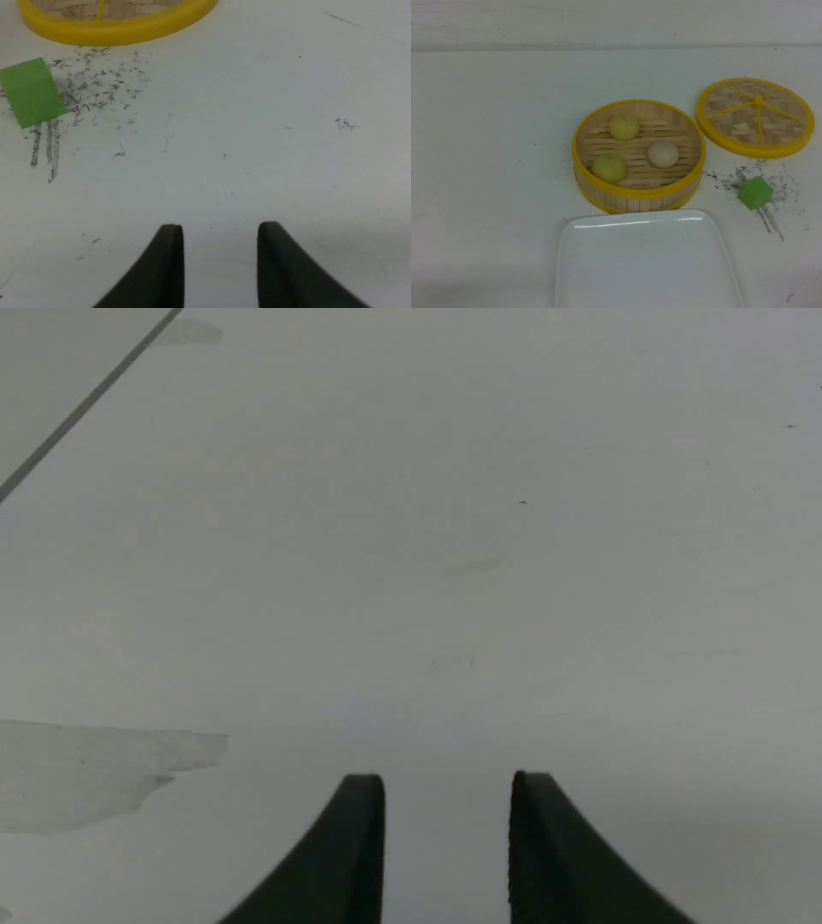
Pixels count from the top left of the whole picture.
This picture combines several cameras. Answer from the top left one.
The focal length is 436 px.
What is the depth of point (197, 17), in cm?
43.4
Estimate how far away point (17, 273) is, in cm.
24.3
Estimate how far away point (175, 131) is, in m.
0.320
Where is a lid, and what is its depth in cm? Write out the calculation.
Location: (120, 0)
Edge pixels: (17, 4), (215, 4)
Size in pixels = 215 − 17 = 198 px
True size ≈ 20.5 cm
Depth = focal length × true size ÷ size in pixels = 436 × 20.5 ÷ 198 = 45.1 cm
